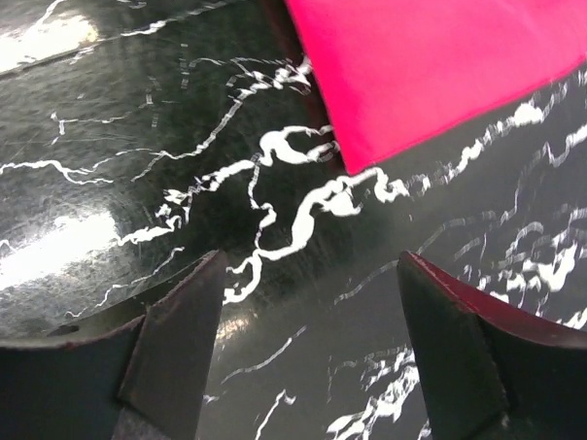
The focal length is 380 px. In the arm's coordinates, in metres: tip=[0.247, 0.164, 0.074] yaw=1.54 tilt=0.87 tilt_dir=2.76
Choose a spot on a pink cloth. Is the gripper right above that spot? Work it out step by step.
Pink cloth: at (415, 53)
Going straight down, the gripper lands at: (268, 239)
Error right in the picture: about 0.073 m
Error up in the picture: about 0.098 m
Picture right, in the arm's axes = (cos(yaw), sin(yaw)) = (cos(1.54), sin(1.54)) = (0.031, 1.000)
Picture up, in the arm's axes = (-sin(yaw), cos(yaw)) = (-1.000, 0.031)
Move = error right * picture right + error up * picture up = 0.073 * (0.031, 1.000) + 0.098 * (-1.000, 0.031) = (-0.096, 0.076) m
Goal = tip + move = (0.247, 0.164) + (-0.096, 0.076) = (0.151, 0.240) m
Length of the move = sqrt((-0.096)^2 + 0.076^2) = 0.122 m
Lined up (within 0.02 m)? 0.122 >= 0.02, so no
